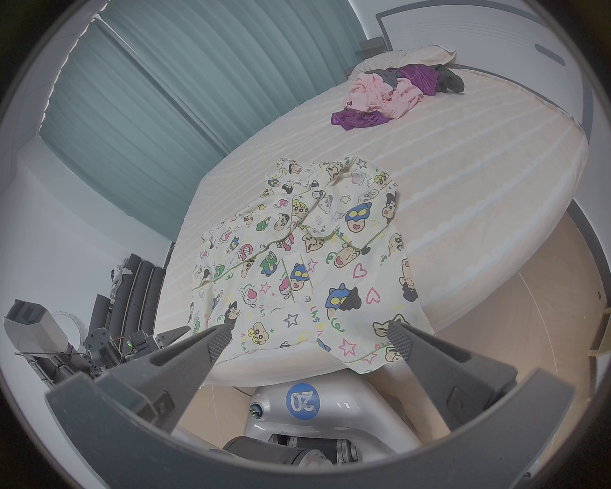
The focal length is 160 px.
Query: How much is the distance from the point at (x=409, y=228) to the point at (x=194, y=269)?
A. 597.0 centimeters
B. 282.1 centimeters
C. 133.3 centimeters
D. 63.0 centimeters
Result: D
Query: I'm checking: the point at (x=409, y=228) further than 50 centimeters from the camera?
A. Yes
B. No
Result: B
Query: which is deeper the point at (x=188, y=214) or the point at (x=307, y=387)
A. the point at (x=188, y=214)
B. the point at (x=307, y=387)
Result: A
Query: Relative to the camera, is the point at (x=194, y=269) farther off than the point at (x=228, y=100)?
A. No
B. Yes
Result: A
